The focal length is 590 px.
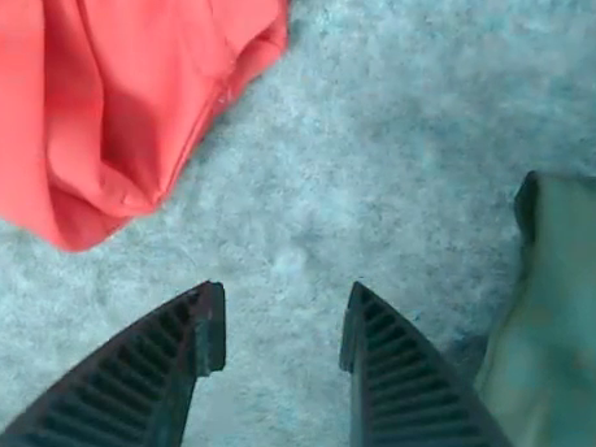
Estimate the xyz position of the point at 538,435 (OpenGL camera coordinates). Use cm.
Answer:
(6.4, -5.6, -16.6)

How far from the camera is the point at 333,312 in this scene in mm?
198

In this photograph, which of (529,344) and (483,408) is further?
(529,344)

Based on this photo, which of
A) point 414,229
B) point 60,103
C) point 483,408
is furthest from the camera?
point 414,229

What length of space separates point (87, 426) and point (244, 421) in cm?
13.9

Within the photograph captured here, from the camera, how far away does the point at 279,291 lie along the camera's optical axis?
0.19 metres

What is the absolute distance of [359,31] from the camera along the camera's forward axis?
0.16 metres

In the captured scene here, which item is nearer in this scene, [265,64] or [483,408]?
[483,408]

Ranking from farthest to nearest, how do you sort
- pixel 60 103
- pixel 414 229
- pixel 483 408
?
1. pixel 414 229
2. pixel 60 103
3. pixel 483 408

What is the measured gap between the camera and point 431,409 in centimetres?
9.5

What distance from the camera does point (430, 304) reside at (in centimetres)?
19.8

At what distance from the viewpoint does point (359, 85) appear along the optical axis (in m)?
0.16

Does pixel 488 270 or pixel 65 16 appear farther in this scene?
pixel 488 270

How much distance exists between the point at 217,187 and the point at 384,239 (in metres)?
0.06

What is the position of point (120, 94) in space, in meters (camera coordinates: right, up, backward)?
(-0.048, 0.035, -0.155)

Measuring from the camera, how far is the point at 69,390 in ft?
0.30

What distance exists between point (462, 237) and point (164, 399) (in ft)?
0.39

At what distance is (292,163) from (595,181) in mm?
79

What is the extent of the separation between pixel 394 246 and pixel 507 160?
41mm

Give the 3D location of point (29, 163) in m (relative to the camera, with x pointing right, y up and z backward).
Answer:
(-0.064, 0.014, -0.135)

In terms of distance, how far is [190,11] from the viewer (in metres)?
0.14

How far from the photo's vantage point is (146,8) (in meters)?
0.14

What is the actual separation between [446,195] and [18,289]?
13.9 cm
